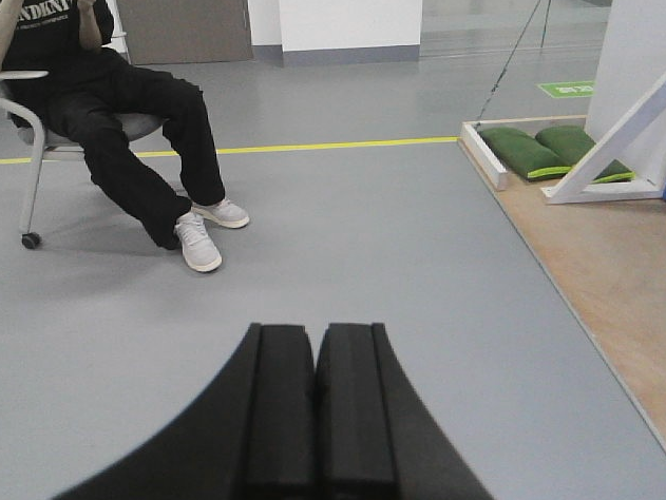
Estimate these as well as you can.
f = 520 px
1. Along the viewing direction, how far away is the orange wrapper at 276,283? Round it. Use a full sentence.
There isn't an orange wrapper in this view.
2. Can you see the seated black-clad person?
Yes.
